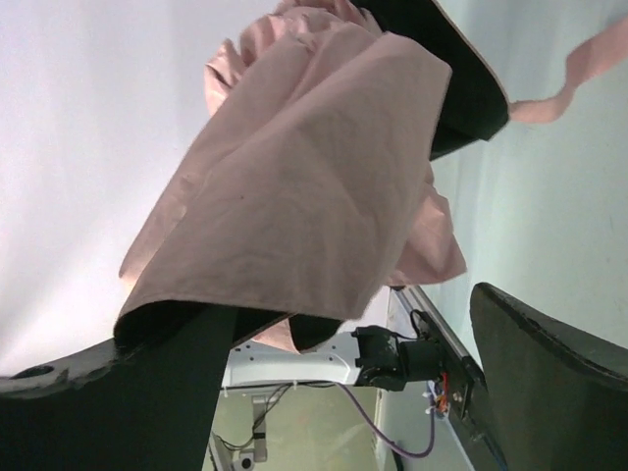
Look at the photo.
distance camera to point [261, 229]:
4in
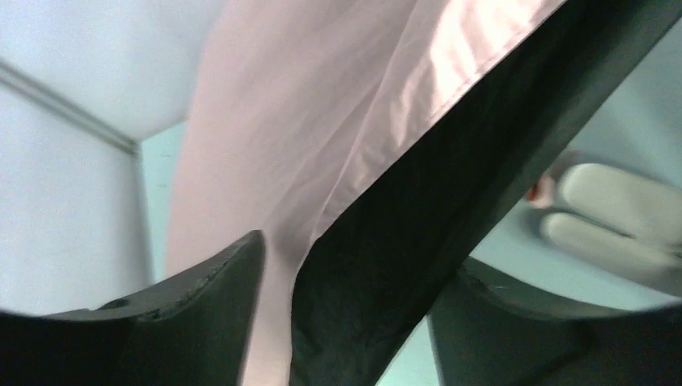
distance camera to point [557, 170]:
22in
